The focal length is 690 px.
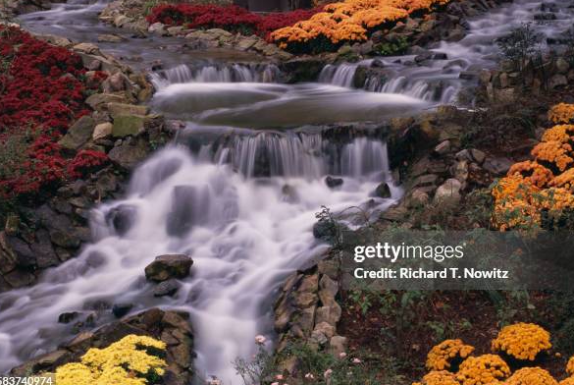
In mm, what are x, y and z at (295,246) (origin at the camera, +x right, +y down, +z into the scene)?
(120, 724, 9311)

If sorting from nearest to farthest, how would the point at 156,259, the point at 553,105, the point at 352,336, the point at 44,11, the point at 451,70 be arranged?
1. the point at 352,336
2. the point at 156,259
3. the point at 553,105
4. the point at 451,70
5. the point at 44,11

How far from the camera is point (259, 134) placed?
11.2 m

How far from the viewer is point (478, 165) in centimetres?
960

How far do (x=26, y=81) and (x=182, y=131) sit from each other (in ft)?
12.6

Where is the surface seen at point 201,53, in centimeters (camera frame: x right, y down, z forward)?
(-217, -354, 1754)

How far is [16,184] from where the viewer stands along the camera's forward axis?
10102mm

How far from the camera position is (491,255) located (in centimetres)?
729

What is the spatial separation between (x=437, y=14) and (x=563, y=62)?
6.83 meters

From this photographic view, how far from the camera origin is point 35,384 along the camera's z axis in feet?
19.4

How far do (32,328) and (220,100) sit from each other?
271 inches

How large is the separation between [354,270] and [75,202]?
465cm

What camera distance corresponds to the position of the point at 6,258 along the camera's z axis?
924cm

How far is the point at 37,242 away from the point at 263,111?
508cm

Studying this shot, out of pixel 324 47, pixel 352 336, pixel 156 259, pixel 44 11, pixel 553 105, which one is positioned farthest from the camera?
pixel 44 11

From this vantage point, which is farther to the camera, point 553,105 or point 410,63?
point 410,63

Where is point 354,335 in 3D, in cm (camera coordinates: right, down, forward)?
(71, 150, 720)

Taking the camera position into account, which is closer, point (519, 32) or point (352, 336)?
point (352, 336)

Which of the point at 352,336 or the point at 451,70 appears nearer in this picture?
the point at 352,336

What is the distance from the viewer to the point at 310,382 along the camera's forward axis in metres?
6.16

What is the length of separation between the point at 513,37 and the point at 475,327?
696cm

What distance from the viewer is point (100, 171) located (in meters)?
11.0

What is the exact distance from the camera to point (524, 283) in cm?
728
